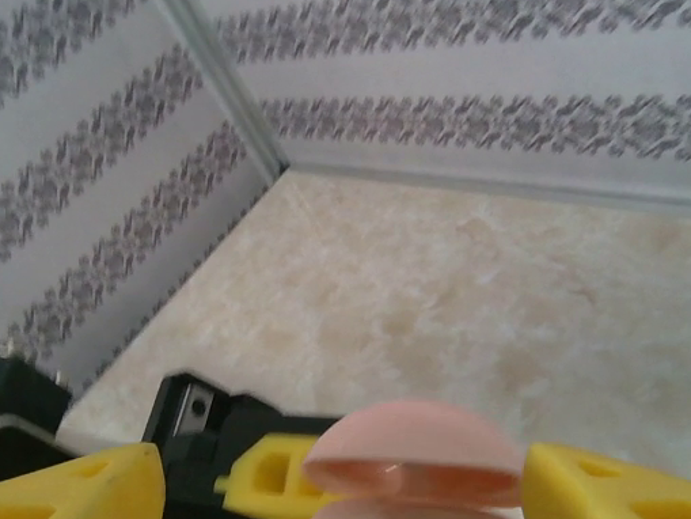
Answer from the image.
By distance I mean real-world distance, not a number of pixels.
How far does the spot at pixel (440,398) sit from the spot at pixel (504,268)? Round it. Around 6 in.
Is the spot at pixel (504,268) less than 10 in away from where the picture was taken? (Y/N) N.
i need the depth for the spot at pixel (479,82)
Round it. Around 23 in.
